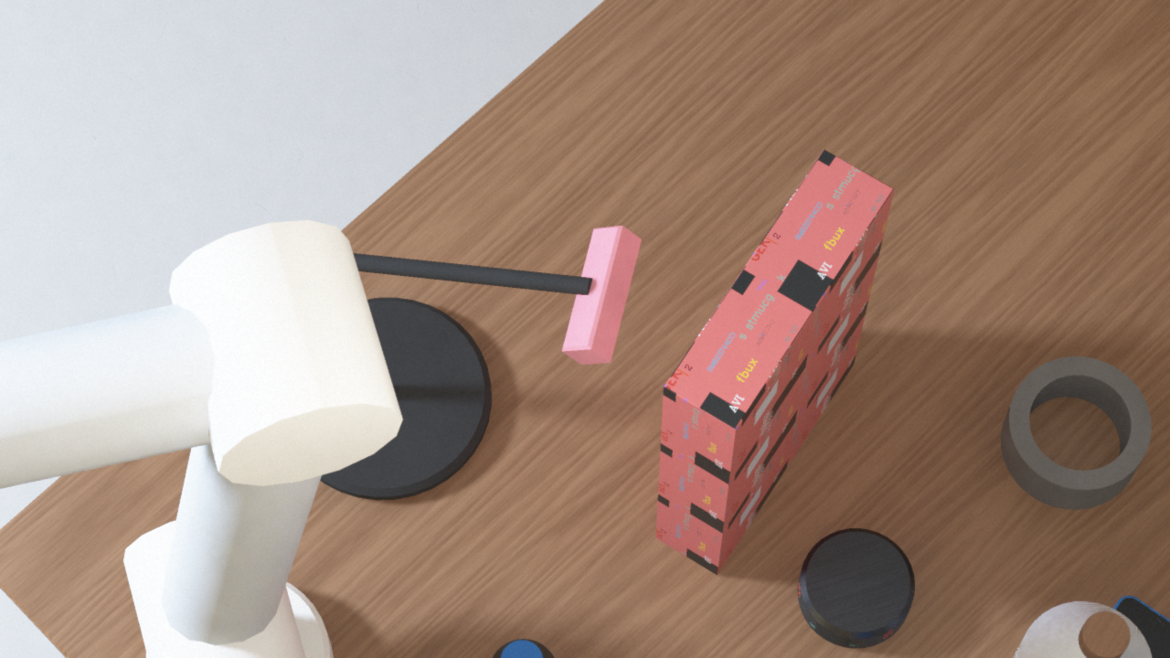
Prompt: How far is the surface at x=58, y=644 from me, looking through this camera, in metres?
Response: 2.01 m

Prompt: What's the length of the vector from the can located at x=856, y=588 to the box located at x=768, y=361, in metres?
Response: 0.31 m

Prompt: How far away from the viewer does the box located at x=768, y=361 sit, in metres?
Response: 1.74 m

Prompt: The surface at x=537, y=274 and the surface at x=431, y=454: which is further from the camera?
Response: the surface at x=431, y=454

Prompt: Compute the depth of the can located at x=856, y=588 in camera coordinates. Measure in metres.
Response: 1.99 m

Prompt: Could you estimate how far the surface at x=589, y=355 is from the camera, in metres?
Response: 1.76 m

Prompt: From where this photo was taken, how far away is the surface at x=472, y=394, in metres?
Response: 2.07 m

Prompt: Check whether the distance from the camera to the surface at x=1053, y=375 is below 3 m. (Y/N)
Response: Y

